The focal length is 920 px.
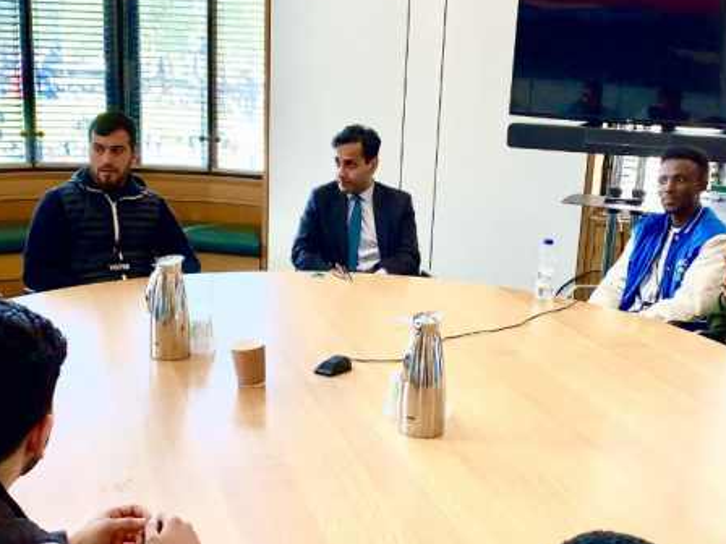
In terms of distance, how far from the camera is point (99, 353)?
239 cm

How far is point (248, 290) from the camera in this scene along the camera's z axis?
310cm

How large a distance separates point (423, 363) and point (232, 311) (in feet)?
3.45

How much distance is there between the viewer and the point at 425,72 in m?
5.07

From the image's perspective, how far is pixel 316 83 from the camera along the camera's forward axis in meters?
5.22

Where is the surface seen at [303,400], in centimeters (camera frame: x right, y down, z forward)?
(-14, 30, 212)

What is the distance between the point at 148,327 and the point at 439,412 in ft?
3.39

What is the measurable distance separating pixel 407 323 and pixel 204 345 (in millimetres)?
551

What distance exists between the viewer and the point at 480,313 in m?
2.95

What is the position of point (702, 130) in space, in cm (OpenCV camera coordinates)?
(169, -70, 463)

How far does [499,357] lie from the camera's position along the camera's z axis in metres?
2.51

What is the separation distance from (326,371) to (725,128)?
9.94 ft

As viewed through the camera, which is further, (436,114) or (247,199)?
(247,199)

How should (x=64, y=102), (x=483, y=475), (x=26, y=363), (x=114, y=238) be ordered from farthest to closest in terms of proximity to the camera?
(x=64, y=102) > (x=114, y=238) > (x=483, y=475) > (x=26, y=363)

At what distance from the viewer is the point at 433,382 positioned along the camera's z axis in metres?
1.92

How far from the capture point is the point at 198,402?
2.09 meters

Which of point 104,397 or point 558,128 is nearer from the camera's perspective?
point 104,397

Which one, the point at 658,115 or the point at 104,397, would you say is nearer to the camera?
the point at 104,397

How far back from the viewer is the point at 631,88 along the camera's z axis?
4.62 m

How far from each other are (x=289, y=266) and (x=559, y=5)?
6.94ft

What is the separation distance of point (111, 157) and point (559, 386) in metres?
2.12

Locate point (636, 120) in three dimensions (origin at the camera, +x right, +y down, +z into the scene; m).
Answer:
(1.36, -0.75, 4.62)

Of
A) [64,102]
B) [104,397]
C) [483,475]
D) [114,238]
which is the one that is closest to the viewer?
[483,475]
